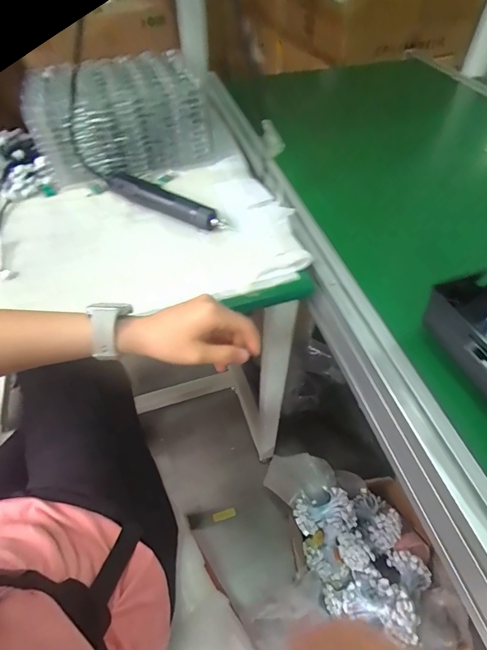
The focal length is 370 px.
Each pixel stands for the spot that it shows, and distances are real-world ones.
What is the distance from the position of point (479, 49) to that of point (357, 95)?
349mm

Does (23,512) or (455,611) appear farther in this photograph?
(455,611)

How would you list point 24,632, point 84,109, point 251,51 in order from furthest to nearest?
1. point 251,51
2. point 84,109
3. point 24,632

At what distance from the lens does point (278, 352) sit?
2.246ft

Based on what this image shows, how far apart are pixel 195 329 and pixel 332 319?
0.239 metres

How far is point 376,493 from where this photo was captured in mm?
873

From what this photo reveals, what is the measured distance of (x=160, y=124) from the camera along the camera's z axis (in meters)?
0.611

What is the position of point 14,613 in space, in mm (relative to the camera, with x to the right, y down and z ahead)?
(-191, 240, 305)

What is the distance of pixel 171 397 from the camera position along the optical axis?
1.176 metres

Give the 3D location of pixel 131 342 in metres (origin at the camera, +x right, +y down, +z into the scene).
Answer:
(-0.110, 0.017, 0.359)

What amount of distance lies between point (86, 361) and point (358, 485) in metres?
0.664

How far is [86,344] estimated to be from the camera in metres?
0.355

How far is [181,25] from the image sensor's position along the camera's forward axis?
67.2cm

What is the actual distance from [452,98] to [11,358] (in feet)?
4.195

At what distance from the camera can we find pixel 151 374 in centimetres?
102.9

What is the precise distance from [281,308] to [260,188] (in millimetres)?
194

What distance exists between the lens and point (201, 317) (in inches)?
14.35

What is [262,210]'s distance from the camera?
0.575 m

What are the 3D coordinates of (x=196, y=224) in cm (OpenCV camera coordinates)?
(-7.1, -15.2, 55.3)

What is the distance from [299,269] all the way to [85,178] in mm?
426

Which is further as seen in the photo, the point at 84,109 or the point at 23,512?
the point at 84,109

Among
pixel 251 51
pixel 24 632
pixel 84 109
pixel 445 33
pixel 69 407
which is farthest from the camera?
pixel 251 51
